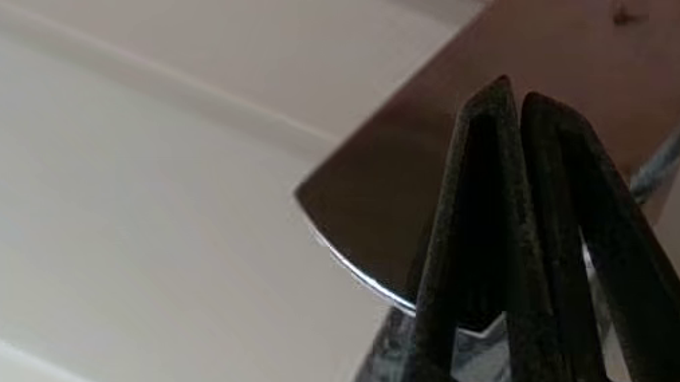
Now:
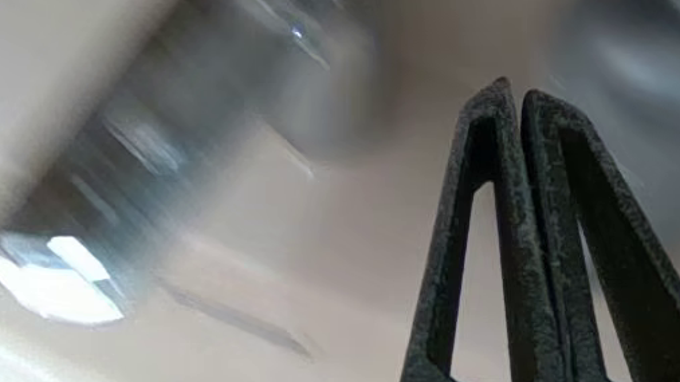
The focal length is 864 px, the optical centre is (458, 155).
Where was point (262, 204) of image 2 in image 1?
out of view
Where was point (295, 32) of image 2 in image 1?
hidden
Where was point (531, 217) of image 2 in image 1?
on the gripper
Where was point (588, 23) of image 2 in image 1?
out of view
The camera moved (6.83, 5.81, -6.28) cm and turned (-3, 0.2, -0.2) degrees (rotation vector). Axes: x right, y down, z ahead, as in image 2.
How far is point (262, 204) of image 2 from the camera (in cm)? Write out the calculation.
Same point in image 1: out of view, so can't triangulate
Depth by eye: about 33.0 cm
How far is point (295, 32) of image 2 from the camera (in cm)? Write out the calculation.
Same point in image 1: hidden, so can't triangulate
Depth by eye: about 27.6 cm
